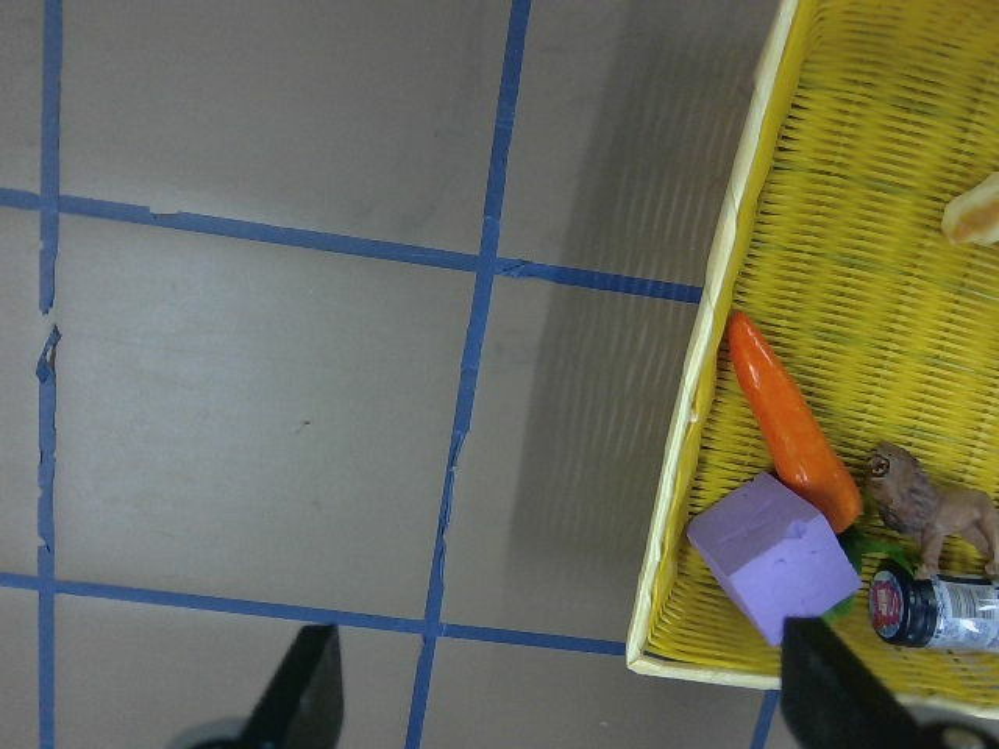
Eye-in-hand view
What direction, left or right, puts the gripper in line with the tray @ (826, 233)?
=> Right.
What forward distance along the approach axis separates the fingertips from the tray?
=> 26.5cm.
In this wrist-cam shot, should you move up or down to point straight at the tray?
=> Up.
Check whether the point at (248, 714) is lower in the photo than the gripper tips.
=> Yes.
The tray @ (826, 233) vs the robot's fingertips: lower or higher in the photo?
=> Higher.
